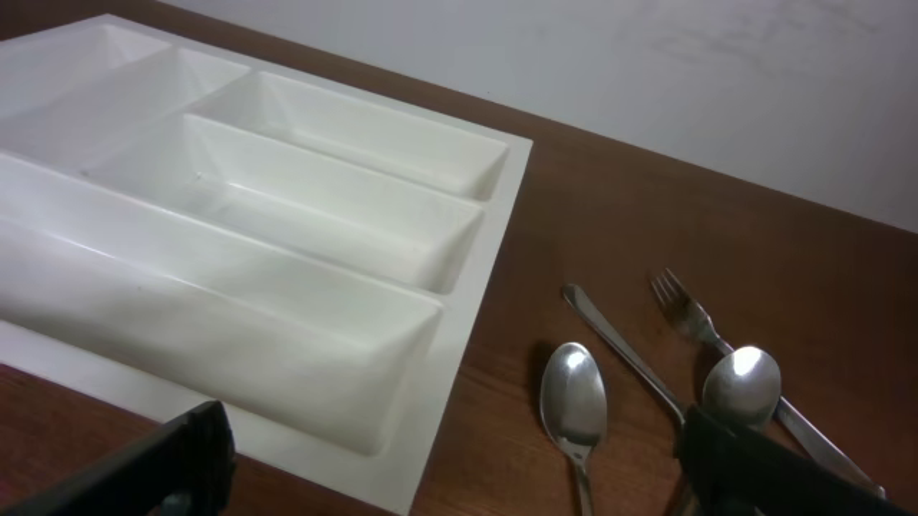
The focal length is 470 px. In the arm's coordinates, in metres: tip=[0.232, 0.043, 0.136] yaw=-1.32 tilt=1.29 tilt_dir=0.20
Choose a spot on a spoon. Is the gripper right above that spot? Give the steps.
Spoon: at (573, 402)
Going straight down, the gripper lands: below the picture
Offset right in the picture: about 0.090 m
Offset up in the picture: about 0.094 m
Picture right, in the arm's axes = (cos(yaw), sin(yaw)) = (cos(-1.32), sin(-1.32)) = (0.248, -0.969)
Picture up, in the arm's axes = (-sin(yaw), cos(yaw)) = (0.969, 0.248)
Move = offset right * picture right + offset up * picture up = 0.090 * (0.248, -0.969) + 0.094 * (0.969, 0.248) = (0.113, -0.064) m
New position = tip + move = (0.232, 0.043) + (0.113, -0.064) = (0.345, -0.021) m
Length of the move = sqrt(0.113^2 + (-0.064)^2) = 0.130 m
Lined up (within 0.02 m)? 0.130 >= 0.02, so no
